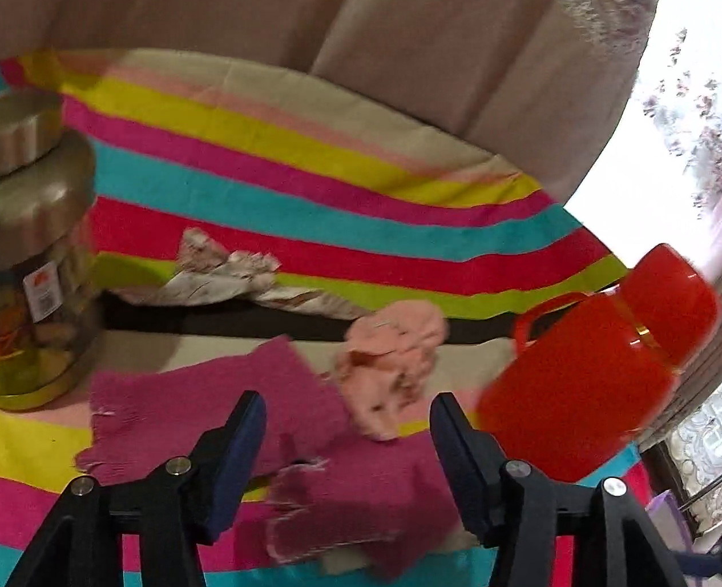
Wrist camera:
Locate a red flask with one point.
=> <598, 368>
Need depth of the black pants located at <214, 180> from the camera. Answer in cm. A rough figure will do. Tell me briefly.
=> I can't tell, because I don't see any black pants.
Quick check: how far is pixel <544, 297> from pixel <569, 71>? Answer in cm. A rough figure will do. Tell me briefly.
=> 38 cm or so.
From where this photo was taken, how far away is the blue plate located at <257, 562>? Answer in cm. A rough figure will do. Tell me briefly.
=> I can't answer that: there isn't a blue plate in the photo.
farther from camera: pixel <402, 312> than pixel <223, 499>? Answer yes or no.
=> Yes.
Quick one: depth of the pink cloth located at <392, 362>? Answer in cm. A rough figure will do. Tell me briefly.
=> It's roughly 23 cm from the lens.
